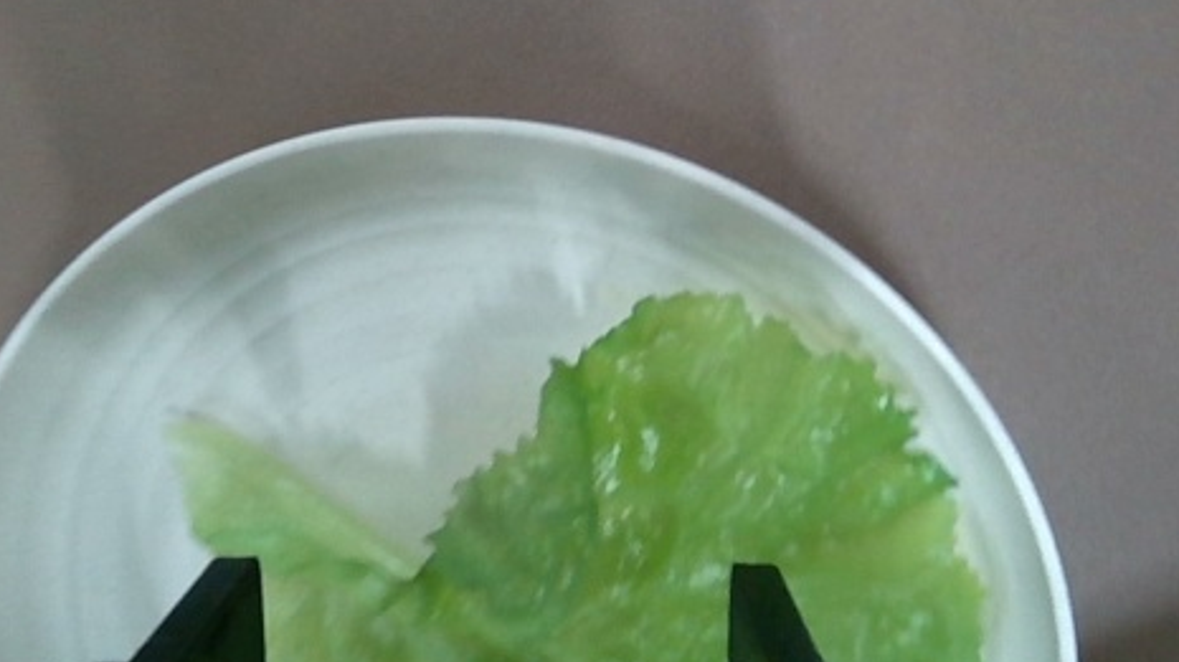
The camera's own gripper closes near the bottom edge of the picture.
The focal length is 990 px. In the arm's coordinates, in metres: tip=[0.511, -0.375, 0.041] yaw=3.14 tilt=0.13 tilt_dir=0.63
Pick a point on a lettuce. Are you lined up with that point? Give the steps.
Lettuce: pixel (551, 645)
Where the gripper would land: (517, 560)
Gap right in the image ≈ 0.006 m
Gap up in the image ≈ -0.015 m
Image right, in the arm's axes = (cos(yaw), sin(yaw)) = (cos(3.14), sin(3.14)) = (-1.000, 0.002)
Image up, in the arm's axes = (-sin(yaw), cos(yaw)) = (-0.002, -1.000)
Move = gap right × image right + gap up × image up = 0.006 × (-1.000, 0.002) + (-0.015) × (-0.002, -1.000) = (-0.006, 0.015) m
Target = tip + move = (0.511, -0.375) + (-0.006, 0.015) = (0.505, -0.360) m
Length of the move = √((-0.006)² + 0.015²) = 0.016 m
Lined up (within 0.02 m)? 0.016 < 0.02, so yes
